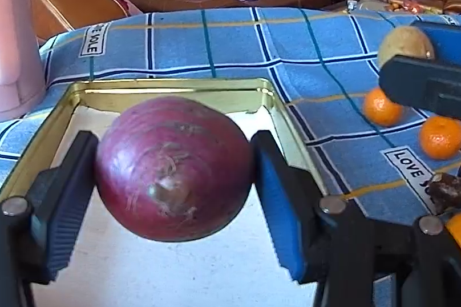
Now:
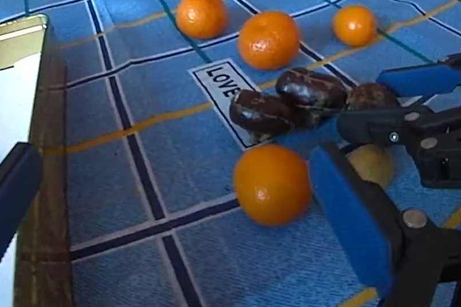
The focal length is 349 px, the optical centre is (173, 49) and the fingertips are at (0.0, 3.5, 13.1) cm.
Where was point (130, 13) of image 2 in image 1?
[312, 89]
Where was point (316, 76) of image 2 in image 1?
out of view
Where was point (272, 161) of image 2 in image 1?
out of view
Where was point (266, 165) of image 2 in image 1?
out of view
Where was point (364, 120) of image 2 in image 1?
out of view
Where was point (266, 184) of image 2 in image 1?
out of view
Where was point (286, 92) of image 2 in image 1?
out of view
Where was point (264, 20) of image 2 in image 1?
[442, 121]
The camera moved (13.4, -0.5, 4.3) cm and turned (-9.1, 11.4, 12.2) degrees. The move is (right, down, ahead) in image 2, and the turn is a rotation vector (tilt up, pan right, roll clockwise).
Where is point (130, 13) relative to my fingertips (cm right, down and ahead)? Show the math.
In image 1: (312, 89)
Lens distortion: too large to triangulate
Estimated depth: about 37.7 cm
Right of the camera = (x - centre x) * depth / focal length = (130 - 173) * 37.7 / 349 = -4.6 cm
Down from the camera = (y - centre y) * depth / focal length = (13 - 49) * 37.7 / 349 = -3.9 cm
From the fingertips = (right, down, depth) - fingertips = (-4.6, -3.9, 37.7) - (0.0, 3.5, 13.1) = (-4.6, -7.4, 24.6) cm
Would the fingertips close on that exact spot? no
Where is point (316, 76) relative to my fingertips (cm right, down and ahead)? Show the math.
In image 1: out of view, so can't triangulate
Estimated depth: about 18.9 cm
Right of the camera: about 8.3 cm
Down from the camera: about 1.5 cm
From the fingertips = (right, down, depth) - fingertips = (8.3, 1.5, 18.9) - (0.0, 3.5, 13.1) = (8.3, -2.0, 5.8) cm
Would the fingertips close on that exact spot? no
